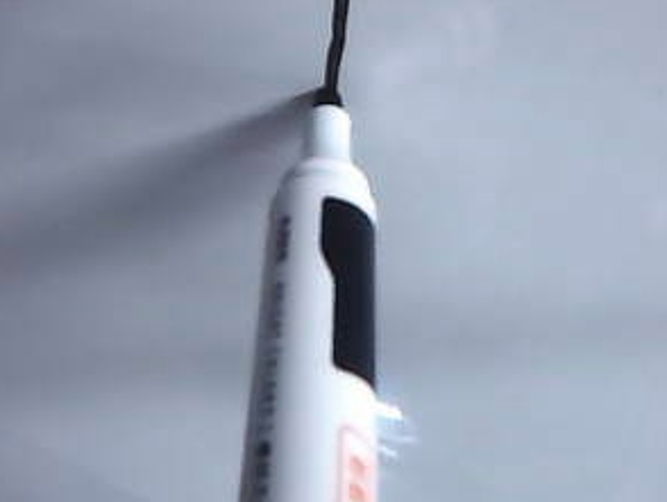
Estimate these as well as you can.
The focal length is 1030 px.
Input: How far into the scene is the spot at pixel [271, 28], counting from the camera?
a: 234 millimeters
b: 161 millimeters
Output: b
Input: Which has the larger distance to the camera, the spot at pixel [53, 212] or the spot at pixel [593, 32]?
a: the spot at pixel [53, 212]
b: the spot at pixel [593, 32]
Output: a
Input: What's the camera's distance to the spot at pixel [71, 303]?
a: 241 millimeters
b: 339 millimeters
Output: a
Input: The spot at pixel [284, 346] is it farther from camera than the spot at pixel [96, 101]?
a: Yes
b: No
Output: b
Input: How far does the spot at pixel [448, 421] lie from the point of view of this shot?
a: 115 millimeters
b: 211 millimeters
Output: b
